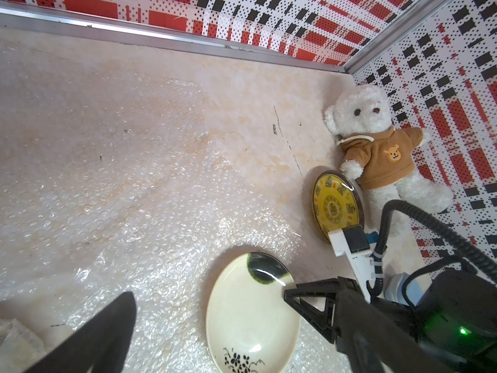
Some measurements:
I want to know the distance between the gripper fingertips and the yellow dinner plate at pixel (335, 201). (in inches) Round it. Answer in a sentence. Answer: Right now, the yellow dinner plate at pixel (335, 201) is 16 inches from the gripper tips.
How much approach distance remains between the fingertips and the cream dinner plate at pixel (253, 313)? (in inches) Round it. Answer in a sentence. Answer: Counting only the direction the gripper points, the cream dinner plate at pixel (253, 313) is ahead of the jaw tips by 5 inches.
Side offset from my fingertips to the cream dinner plate at pixel (253, 313)? (in inches) Round it. Answer in a sentence. Answer: With respect to the gripper tips, the lateral displacement of the cream dinner plate at pixel (253, 313) is 1 inch right.
vertical distance from gripper axis to the cream dinner plate at pixel (253, 313) (end-effector frame)? (in inches) Round it. Answer in a sentence. Answer: Measured in the wrist cam image, the cream dinner plate at pixel (253, 313)'s vertical distance from the end effector's aim line is 8 inches down.
